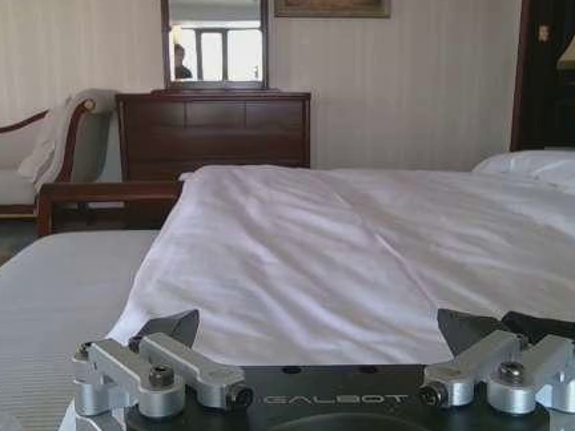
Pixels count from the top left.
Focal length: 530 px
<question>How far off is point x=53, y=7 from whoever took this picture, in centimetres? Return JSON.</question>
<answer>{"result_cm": 337.9}</answer>
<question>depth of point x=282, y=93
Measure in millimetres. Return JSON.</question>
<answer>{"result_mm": 3182}</answer>
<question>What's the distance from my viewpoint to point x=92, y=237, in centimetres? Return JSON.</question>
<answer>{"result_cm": 157.8}</answer>
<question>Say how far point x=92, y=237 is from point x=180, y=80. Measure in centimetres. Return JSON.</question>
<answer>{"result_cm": 218.4}</answer>
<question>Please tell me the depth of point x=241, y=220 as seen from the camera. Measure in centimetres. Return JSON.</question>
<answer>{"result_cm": 106.7}</answer>
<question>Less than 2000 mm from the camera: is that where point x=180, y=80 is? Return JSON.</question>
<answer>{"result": false}</answer>
